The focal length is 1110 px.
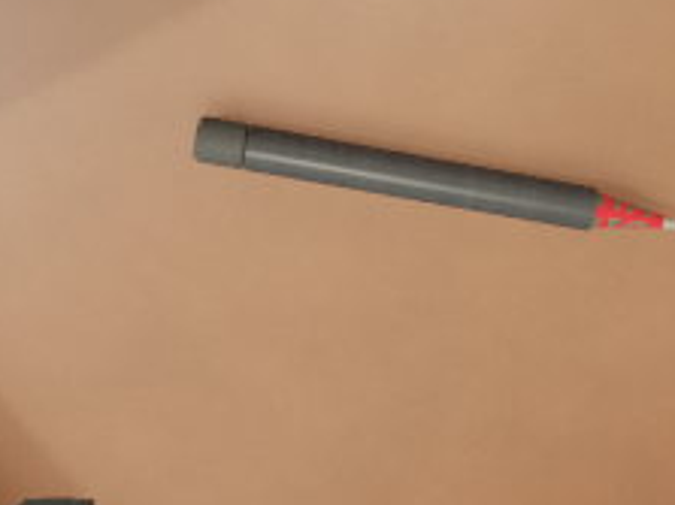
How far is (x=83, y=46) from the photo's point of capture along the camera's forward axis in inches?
9.82

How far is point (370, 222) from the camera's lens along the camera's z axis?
26.9 centimetres

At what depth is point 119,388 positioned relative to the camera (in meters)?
0.298

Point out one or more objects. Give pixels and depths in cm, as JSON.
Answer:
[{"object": "bin", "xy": [446, 403], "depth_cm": 29.7}, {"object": "pen", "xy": [416, 176], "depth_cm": 25.2}]

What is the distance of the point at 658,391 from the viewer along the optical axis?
292 mm

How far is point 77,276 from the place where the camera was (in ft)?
0.920
